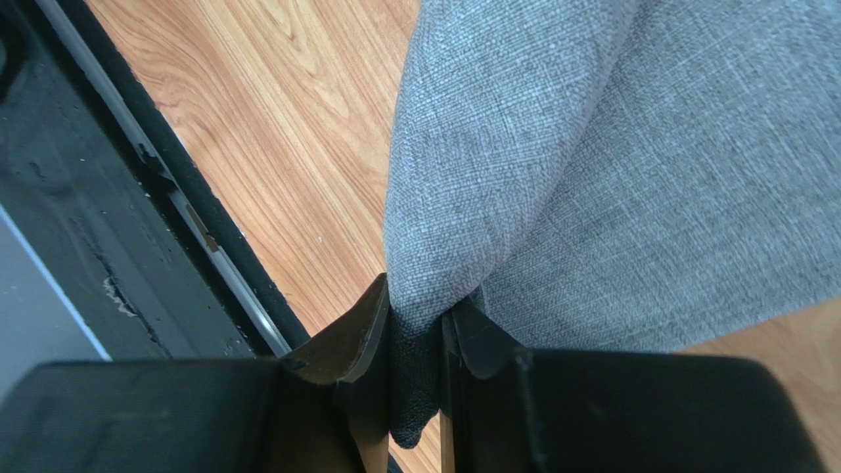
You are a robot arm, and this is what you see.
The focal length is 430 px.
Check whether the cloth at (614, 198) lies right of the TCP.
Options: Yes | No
Yes
